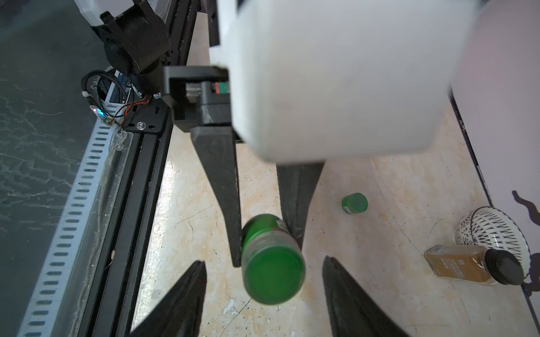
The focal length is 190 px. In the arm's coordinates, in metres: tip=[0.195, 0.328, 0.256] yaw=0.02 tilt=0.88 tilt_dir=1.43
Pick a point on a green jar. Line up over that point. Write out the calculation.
Green jar: pixel (272, 259)
Where the gripper would land: (264, 270)
Gap right in the picture ≈ 0.003 m
Gap up in the picture ≈ 0.004 m
Picture right, in the arm's axes = (cos(yaw), sin(yaw)) = (cos(0.02), sin(0.02)) = (1.000, 0.020)
Picture up, in the arm's axes = (-sin(yaw), cos(yaw)) = (-0.020, 1.000)
Move = gap right × picture right + gap up × picture up = 0.003 × (1.000, 0.020) + 0.004 × (-0.020, 1.000) = (0.003, 0.004) m
New position = tip + move = (0.195, 0.328) + (0.003, 0.004) = (0.198, 0.332) m
Distance to move = √(0.003² + 0.004²) = 0.005 m
Lined up before moving (within 0.02 m)? 0.005 < 0.02, so yes
